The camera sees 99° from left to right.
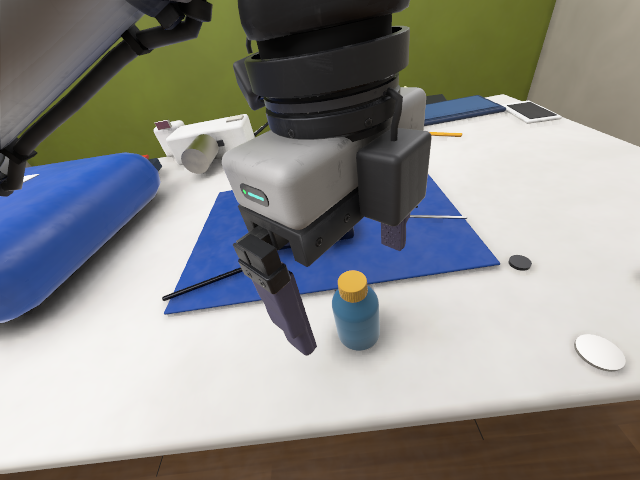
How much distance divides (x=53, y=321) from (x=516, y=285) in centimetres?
107.4

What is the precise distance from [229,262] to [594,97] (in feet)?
7.16

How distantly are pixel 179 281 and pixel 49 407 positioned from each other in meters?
0.32

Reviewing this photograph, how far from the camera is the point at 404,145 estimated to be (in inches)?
4.49

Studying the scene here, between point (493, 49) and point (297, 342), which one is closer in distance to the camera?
point (297, 342)

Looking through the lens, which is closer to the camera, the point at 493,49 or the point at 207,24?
the point at 207,24

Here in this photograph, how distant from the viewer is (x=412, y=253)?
2.104 feet

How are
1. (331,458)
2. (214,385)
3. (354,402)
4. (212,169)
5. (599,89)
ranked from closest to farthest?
(354,402) < (214,385) < (331,458) < (212,169) < (599,89)

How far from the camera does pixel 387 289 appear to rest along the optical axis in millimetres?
588

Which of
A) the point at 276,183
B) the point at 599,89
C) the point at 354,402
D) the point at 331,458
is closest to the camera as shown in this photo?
the point at 276,183

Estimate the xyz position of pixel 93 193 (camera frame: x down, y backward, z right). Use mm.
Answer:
(-140, -815, -680)

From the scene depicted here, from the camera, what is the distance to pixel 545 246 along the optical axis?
1.993 feet

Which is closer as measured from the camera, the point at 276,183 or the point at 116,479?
the point at 276,183

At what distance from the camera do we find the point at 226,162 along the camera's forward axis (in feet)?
0.39

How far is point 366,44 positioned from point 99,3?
3.57 inches

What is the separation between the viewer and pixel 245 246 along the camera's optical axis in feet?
0.41

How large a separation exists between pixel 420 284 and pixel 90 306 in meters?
0.82

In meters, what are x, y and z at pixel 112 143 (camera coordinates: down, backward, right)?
(-0.744, -2.092, -1.600)

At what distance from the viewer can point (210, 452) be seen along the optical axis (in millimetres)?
1047

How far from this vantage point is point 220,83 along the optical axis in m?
1.88

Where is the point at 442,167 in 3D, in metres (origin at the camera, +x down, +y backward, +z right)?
(-0.252, -0.944, 0.426)

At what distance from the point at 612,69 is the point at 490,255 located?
1726 mm

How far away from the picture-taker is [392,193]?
117 millimetres
